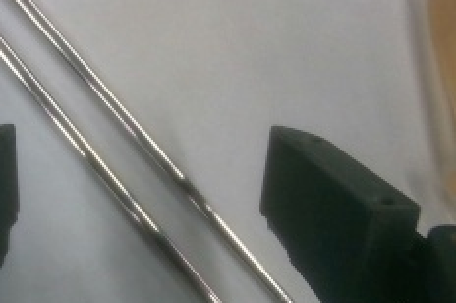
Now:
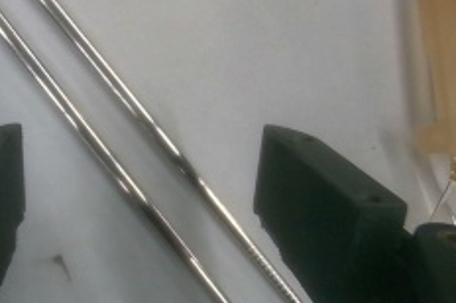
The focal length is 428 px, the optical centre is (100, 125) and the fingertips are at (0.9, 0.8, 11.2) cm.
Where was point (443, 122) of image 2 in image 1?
out of view
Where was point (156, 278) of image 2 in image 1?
out of view
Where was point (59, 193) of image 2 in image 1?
[88, 245]
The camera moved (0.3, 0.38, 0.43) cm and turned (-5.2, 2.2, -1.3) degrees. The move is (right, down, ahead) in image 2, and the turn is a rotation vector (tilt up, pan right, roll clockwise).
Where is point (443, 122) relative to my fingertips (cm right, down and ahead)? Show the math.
Same point in image 1: out of view, so can't triangulate
Depth by eye ~ 13.2 cm
Right of the camera = (x - centre x) * depth / focal length = (443 - 100) * 13.2 / 428 = 10.6 cm
Down from the camera = (y - centre y) * depth / focal length = (122 - 125) * 13.2 / 428 = -0.1 cm
From the fingertips = (right, down, depth) - fingertips = (10.6, -0.1, 13.2) - (0.9, 0.8, 11.2) = (9.7, -0.9, 2.0) cm
Would closing now pinch that exact spot? no
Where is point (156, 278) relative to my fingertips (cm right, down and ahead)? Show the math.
Same point in image 1: out of view, so can't triangulate
Depth by eye ~ 13.8 cm
Right of the camera = (x - centre x) * depth / focal length = (156 - 100) * 13.8 / 428 = 1.8 cm
Down from the camera = (y - centre y) * depth / focal length = (278 - 125) * 13.8 / 428 = 4.9 cm
From the fingertips = (right, down, depth) - fingertips = (1.8, 4.9, 13.8) - (0.9, 0.8, 11.2) = (0.9, 4.1, 2.6) cm
Would closing now pinch that exact spot? no
